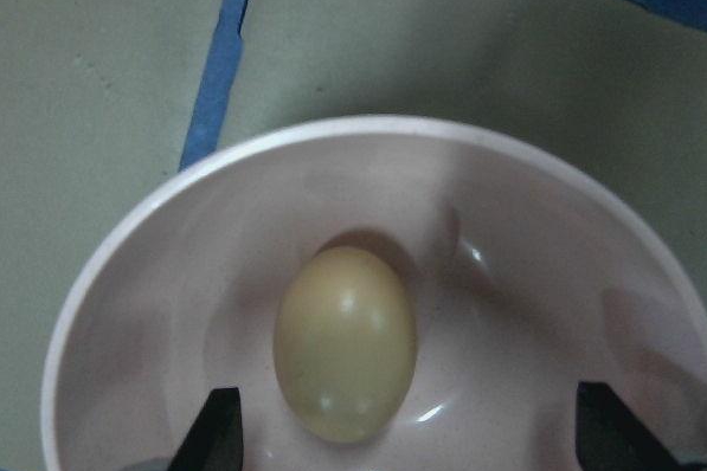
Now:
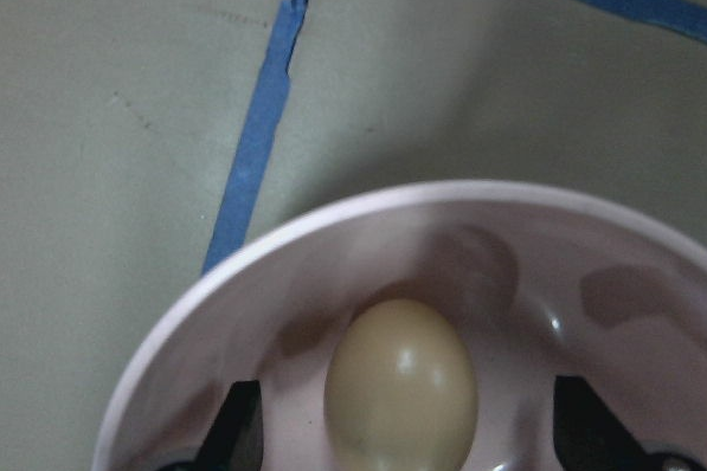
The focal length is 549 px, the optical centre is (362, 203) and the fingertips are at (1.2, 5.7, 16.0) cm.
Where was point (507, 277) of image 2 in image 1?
[449, 228]
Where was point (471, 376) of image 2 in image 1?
[411, 321]
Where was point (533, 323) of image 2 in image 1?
[472, 273]
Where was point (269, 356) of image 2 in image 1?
[224, 303]
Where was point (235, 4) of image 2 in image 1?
out of view
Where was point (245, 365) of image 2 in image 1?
[200, 309]
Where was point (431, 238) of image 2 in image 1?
[375, 184]
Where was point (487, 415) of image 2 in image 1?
[424, 360]
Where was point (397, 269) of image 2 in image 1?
[345, 217]
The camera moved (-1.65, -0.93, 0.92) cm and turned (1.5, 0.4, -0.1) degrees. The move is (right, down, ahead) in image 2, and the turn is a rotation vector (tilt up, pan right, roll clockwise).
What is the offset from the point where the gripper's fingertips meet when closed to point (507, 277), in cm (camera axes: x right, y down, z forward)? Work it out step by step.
Same point in image 1: (449, 228)
Lens distortion: small
With the camera's turn undone = (449, 228) rotated by (-1.5, -0.4, 0.1) degrees = (445, 243)
Disparity in x = 445 − 507 = -62 px
Pixels from centre = 445 − 362 = 83 px
Depth = (focal length × move right − pixels from centre × move ahead) ÷ disparity = (549 × (-1.65) − 83 × 0.92) ÷ (-62) = (-905.85 − 76.36) ÷ (-62) = -982.21 ÷ (-62) = 15.8 cm
Right of the camera = (x − centre x) × depth ÷ focal length = (507 − 362) × 15.8 ÷ 549 = 4.2 cm
Down from the camera = (y − centre y) × depth ÷ focal length = (277 − 203) × 15.8 ÷ 549 = 2.1 cm
From the fingertips = (right, down, depth) − fingertips = (4.2, 2.1, 15.8) − (1.2, 5.7, 16.0) = (3.0, -3.6, -0.2) cm
Would closing now pinch that exact spot? no
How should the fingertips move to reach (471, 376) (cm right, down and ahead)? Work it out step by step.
Same point in image 1: (411, 321)
Lens distortion: small
With the camera's turn undone = (411, 321) rotated by (-1.5, -0.4, 0.1) degrees = (407, 336)
Disparity in x = 407 − 471 = -64 px
Pixels from centre = 407 − 362 = 45 px
Depth = (focal length × move right − pixels from centre × move ahead) ÷ disparity = (549 × (-1.65) − 45 × 0.92) ÷ (-64) = (-905.85 − 41.4) ÷ (-64) = -947.25 ÷ (-64) = 14.8 cm
Right of the camera = (x − centre x) × depth ÷ focal length = (471 − 362) × 14.8 ÷ 549 = 2.9 cm
Down from the camera = (y − centre y) × depth ÷ focal length = (376 − 203) × 14.8 ÷ 549 = 4.7 cm
From the fingertips = (right, down, depth) − fingertips = (2.9, 4.7, 14.8) − (1.2, 5.7, 16.0) = (1.7, -1.0, -1.2) cm
Would closing now pinch that exact spot? maybe
